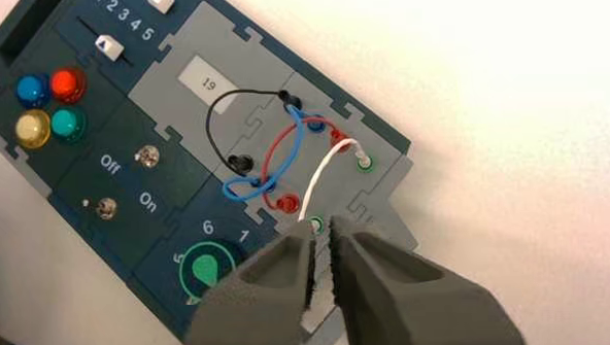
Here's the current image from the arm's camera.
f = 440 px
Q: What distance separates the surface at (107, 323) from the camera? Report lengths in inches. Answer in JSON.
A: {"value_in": 17.2}
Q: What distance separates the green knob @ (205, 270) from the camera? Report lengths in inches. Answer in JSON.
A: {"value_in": 12.1}
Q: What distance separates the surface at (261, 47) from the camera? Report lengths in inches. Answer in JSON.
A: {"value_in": 13.2}
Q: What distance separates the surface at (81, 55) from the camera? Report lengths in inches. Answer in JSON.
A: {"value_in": 14.4}
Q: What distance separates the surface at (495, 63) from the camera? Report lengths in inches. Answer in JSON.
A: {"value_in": 15.3}
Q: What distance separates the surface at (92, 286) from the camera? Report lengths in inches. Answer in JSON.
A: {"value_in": 17.4}
